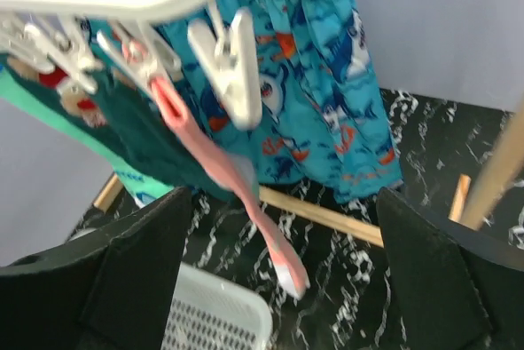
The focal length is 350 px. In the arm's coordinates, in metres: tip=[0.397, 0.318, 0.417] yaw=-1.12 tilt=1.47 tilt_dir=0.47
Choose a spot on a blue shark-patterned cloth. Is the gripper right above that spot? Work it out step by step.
Blue shark-patterned cloth: at (306, 1)
Going straight down, the gripper lands at: (360, 326)
Offset right in the picture ≈ 0.013 m (measured parallel to the ground, though from here the point appears left of the landing spot)
Offset up in the picture ≈ 0.167 m
Picture right, in the arm's axes = (cos(yaw), sin(yaw)) = (cos(-1.12), sin(-1.12)) = (0.436, -0.900)
Picture up, in the arm's axes = (-sin(yaw), cos(yaw)) = (0.900, 0.436)
Move = offset right × picture right + offset up × picture up = 0.013 × (0.436, -0.900) + 0.167 × (0.900, 0.436) = (0.156, 0.061) m
Goal = tip + move = (0.397, 0.318) + (0.156, 0.061) = (0.553, 0.379) m
Distance to move = √(0.156² + 0.061²) = 0.168 m
Lined up (within 0.02 m)? 0.168 ≥ 0.02, so no
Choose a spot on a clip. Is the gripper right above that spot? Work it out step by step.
Clip: at (227, 59)
Going straight down, the gripper lands at: (360, 326)
Offset right in the picture ≈ -0.025 m
Offset up in the picture ≈ 0.073 m
Picture right, in the arm's axes = (cos(yaw), sin(yaw)) = (cos(-1.12), sin(-1.12)) = (0.436, -0.900)
Picture up, in the arm's axes = (-sin(yaw), cos(yaw)) = (0.900, 0.436)
Move = offset right × picture right + offset up × picture up = -0.025 × (0.436, -0.900) + 0.073 × (0.900, 0.436) = (0.055, 0.054) m
Goal = tip + move = (0.397, 0.318) + (0.055, 0.054) = (0.452, 0.372) m
Distance to move = √(0.055² + 0.054²) = 0.077 m
Lined up (within 0.02 m)? 0.077 ≥ 0.02, so no
